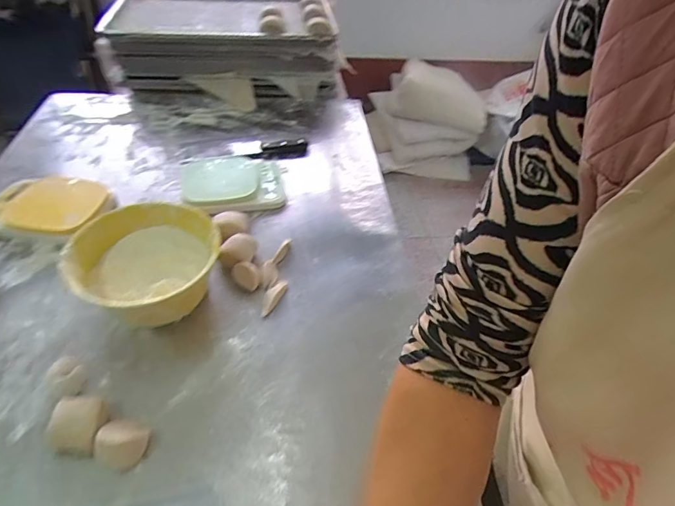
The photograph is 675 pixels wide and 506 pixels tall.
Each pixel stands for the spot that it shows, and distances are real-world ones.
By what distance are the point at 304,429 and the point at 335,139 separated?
0.702m

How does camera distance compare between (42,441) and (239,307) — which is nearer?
(42,441)

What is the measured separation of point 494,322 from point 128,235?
59.1cm

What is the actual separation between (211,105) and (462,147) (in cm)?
157.3

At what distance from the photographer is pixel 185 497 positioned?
0.466 metres

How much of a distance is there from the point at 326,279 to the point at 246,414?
25.4 cm

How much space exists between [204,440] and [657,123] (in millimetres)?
525

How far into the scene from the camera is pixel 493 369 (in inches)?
11.23

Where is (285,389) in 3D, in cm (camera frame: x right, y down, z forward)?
(-6.8, 18.0, 56.4)

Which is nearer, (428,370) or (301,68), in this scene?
(428,370)

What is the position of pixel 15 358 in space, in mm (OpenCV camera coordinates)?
(-424, 140, 567)

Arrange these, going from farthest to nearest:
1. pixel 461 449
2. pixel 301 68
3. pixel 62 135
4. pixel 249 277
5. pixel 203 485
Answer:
1. pixel 301 68
2. pixel 62 135
3. pixel 249 277
4. pixel 203 485
5. pixel 461 449

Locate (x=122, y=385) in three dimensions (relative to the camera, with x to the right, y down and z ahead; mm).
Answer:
(-277, 171, 553)

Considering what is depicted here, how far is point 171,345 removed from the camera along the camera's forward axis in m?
0.603

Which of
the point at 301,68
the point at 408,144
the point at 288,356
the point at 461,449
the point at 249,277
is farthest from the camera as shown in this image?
the point at 408,144

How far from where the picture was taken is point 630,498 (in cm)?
19.5

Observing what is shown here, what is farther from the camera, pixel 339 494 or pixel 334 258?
pixel 334 258

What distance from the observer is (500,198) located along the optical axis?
9.55 inches

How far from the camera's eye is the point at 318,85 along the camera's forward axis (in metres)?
1.171

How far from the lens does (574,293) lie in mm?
202

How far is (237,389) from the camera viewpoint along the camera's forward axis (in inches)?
22.00

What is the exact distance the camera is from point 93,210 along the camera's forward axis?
29.01 inches

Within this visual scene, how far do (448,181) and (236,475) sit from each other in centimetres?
197.5
